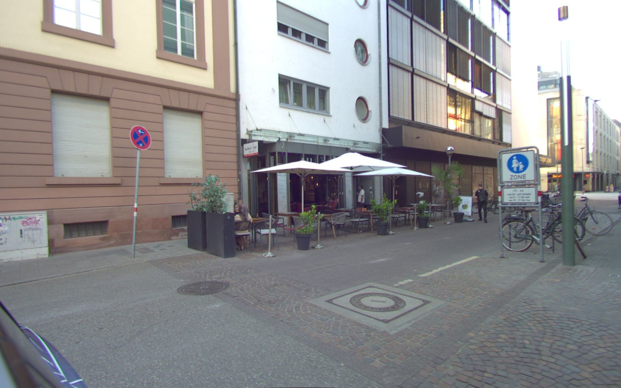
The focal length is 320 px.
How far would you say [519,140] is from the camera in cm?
3212

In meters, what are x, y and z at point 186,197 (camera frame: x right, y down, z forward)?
(-3.84, 0.14, 10.35)

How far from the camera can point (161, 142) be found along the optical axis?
9864mm

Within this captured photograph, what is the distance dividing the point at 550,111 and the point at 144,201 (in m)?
69.0

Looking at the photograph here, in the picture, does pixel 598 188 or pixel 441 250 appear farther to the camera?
pixel 598 188

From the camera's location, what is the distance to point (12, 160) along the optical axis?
25.1ft

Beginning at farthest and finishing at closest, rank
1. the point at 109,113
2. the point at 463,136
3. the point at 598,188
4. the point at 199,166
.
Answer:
the point at 598,188 > the point at 463,136 > the point at 199,166 > the point at 109,113

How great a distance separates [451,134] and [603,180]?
71399mm

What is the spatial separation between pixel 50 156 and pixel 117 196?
1.78 m

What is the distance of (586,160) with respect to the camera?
55.5m

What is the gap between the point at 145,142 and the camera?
8.02 meters

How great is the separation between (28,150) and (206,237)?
4.76m

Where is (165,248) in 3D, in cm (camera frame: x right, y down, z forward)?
(-380, 146, 877)

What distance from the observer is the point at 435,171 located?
57.3ft

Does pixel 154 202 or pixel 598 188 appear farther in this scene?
pixel 598 188

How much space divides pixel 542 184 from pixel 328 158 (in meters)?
9.53

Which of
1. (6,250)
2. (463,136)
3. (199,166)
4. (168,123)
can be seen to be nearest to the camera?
(6,250)

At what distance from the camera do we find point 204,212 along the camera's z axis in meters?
8.22

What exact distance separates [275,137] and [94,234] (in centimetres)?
681

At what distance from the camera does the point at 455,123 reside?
2310cm

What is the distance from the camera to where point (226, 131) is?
37.1ft

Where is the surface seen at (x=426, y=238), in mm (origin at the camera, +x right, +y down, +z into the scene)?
(3775, 1371, 10090)

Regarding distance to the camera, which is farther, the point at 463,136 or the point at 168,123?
the point at 463,136
